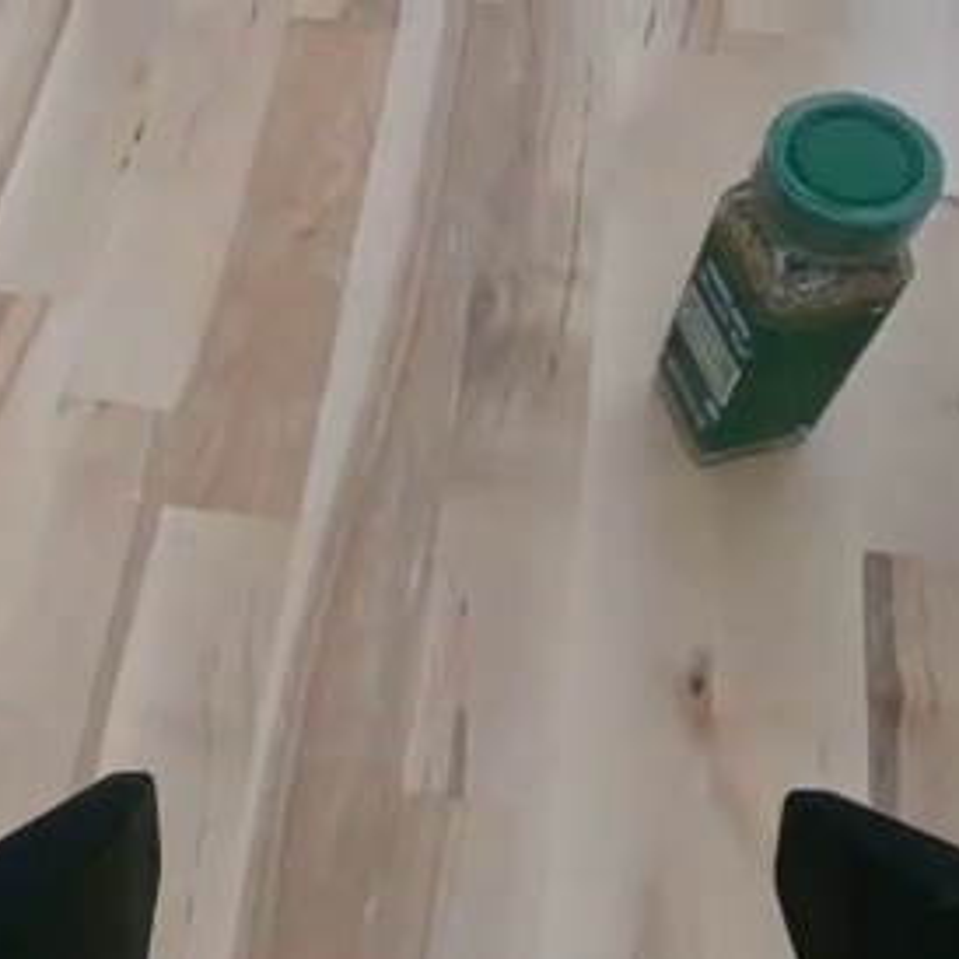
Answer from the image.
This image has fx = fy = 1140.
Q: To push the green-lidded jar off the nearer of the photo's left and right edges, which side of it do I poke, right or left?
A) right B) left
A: B
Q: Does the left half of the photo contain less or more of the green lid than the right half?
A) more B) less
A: B
